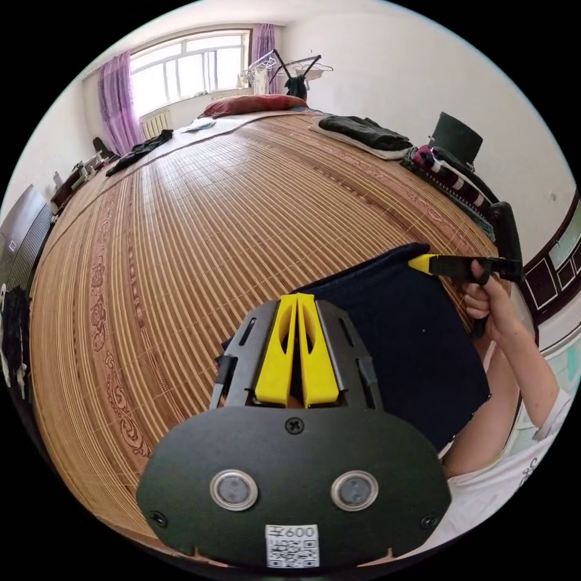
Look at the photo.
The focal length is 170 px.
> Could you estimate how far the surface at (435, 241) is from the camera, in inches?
11.2
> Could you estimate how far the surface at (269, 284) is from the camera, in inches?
9.4
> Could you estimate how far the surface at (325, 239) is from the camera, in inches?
11.0
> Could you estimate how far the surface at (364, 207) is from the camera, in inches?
12.6
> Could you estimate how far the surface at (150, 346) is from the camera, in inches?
7.5
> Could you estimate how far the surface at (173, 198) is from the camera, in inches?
13.3
